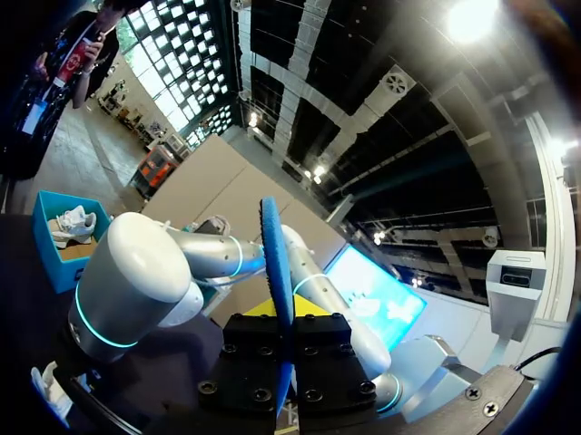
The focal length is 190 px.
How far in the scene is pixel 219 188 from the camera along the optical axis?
7.442 feet

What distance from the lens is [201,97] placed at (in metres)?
6.70

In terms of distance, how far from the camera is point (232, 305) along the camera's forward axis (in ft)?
6.41

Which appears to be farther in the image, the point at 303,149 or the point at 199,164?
the point at 303,149

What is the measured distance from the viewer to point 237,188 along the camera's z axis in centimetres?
227.1

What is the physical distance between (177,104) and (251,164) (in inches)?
282.93

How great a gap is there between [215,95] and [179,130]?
2.38m

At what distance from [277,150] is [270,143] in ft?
1.61

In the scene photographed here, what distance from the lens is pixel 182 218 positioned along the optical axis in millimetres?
2185

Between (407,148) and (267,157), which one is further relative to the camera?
(267,157)

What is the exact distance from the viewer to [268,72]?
16.815 feet

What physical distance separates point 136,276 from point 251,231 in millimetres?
2083

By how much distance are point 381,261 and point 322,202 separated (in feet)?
13.48

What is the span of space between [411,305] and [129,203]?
166.76 inches

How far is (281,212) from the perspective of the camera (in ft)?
7.20

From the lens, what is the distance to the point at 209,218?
70.13 inches

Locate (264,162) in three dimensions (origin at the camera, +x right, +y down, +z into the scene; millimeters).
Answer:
(-1185, -2911, 9023)

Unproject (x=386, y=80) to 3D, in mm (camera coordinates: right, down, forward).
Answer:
(2279, -3332, 3137)

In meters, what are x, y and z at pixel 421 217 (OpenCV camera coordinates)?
(4.657, -0.182, 5.581)

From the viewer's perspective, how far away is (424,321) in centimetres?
221.4

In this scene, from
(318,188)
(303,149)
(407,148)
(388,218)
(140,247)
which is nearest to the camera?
(140,247)

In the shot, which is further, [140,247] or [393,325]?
[393,325]

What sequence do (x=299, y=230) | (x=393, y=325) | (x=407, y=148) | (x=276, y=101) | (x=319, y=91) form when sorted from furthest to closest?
(x=276, y=101), (x=319, y=91), (x=407, y=148), (x=299, y=230), (x=393, y=325)
